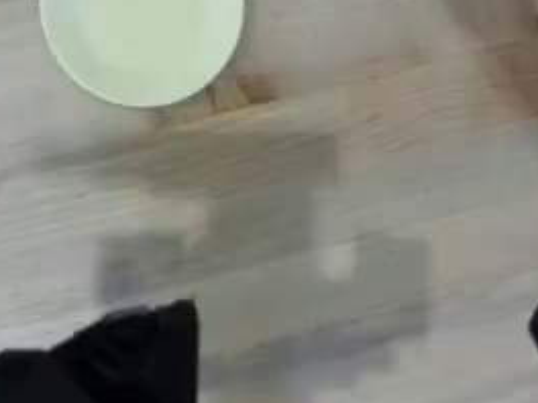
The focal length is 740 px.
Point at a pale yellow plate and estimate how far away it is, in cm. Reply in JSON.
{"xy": [143, 1], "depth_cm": 42.3}
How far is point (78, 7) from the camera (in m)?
0.42
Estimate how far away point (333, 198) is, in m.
0.44
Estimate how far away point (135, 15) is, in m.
0.42
